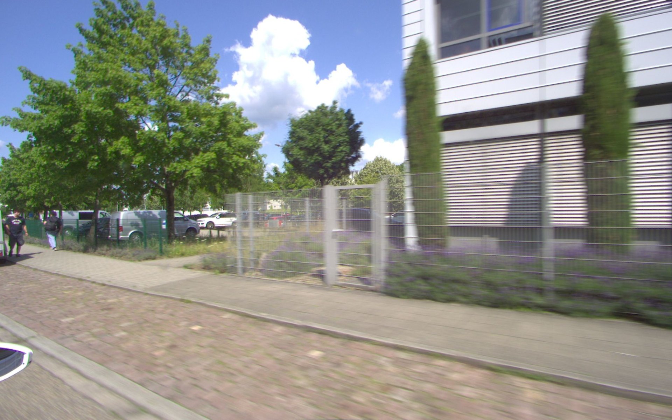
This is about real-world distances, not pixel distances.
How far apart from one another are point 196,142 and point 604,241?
492 inches

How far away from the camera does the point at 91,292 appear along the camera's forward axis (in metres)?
7.02

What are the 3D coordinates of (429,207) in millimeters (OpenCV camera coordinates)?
(1589, -143, 5857)

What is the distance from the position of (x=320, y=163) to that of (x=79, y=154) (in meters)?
8.73

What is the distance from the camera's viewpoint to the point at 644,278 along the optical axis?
13.5 ft

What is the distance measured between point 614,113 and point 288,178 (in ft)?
81.8

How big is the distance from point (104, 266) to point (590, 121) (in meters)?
12.1

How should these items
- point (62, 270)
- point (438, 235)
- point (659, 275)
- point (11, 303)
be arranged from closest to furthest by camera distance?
point (659, 275) < point (438, 235) < point (11, 303) < point (62, 270)

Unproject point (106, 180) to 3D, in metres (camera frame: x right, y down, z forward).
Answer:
(-10.21, -1.52, 15.22)

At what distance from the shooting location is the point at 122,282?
7.60 m

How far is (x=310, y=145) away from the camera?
13.9 metres

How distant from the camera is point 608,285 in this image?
13.6 feet

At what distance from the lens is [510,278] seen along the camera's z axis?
4.83 meters

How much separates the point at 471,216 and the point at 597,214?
2.61 m

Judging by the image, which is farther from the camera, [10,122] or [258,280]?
[10,122]

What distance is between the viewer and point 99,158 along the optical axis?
569 inches

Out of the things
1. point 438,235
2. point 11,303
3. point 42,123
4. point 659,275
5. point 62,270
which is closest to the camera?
point 659,275

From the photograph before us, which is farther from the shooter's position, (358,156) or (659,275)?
(358,156)

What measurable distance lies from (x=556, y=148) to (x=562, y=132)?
0.33 meters

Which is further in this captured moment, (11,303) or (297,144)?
(297,144)

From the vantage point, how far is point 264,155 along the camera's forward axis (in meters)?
18.3

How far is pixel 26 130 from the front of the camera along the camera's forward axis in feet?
38.4

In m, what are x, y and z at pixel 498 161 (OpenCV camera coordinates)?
(3.54, -1.16, 7.50)
